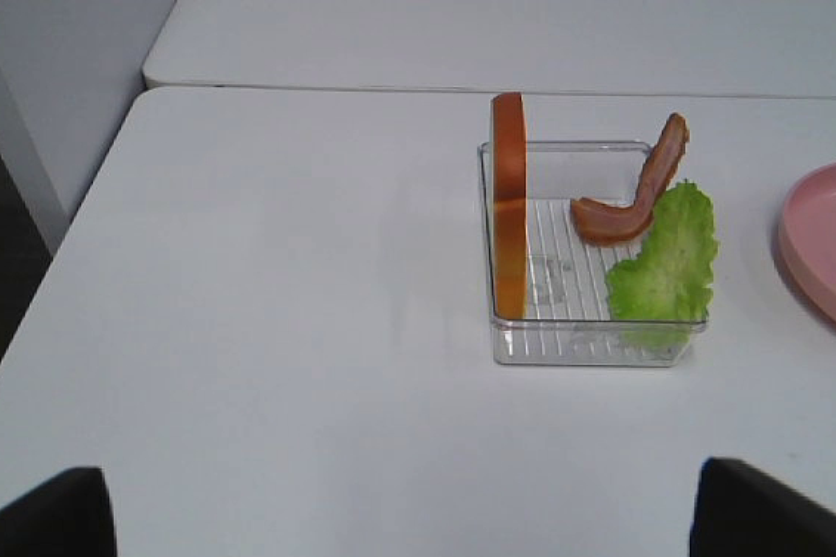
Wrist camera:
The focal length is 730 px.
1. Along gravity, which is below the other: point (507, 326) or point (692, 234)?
It's point (507, 326).
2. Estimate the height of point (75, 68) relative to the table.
It's 71 mm up.
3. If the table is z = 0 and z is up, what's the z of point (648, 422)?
It's 0 mm up.
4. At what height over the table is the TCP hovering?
The drop is 273 mm.
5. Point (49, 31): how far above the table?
Its height is 110 mm.
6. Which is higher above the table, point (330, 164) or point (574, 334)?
Point (574, 334) is higher.
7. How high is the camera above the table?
It's 384 mm up.
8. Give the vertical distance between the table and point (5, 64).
It's 122 mm up.
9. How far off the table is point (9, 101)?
Its height is 99 mm.
